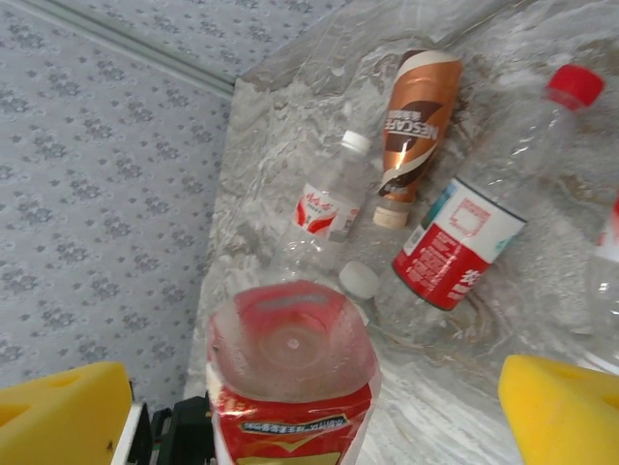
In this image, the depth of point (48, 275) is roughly 64.5 centimetres.
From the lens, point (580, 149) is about 27.6 centimetres away.
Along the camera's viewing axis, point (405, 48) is 43.1 centimetres out.
